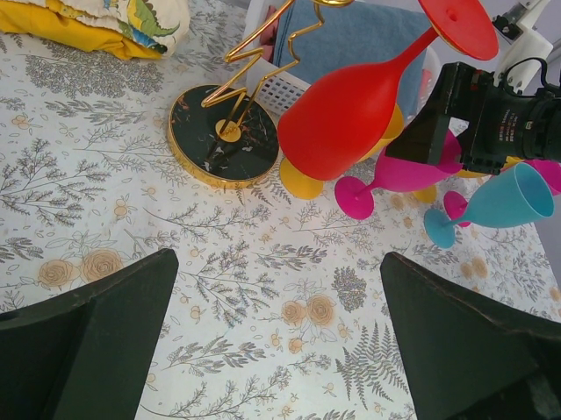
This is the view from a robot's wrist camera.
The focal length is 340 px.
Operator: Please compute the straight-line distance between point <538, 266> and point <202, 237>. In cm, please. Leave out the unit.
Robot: 70.3
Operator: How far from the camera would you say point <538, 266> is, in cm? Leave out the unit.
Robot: 70.1
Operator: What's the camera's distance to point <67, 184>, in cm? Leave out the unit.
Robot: 36.4
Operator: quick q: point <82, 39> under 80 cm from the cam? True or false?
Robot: True.
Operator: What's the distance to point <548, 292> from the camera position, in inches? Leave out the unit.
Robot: 26.9
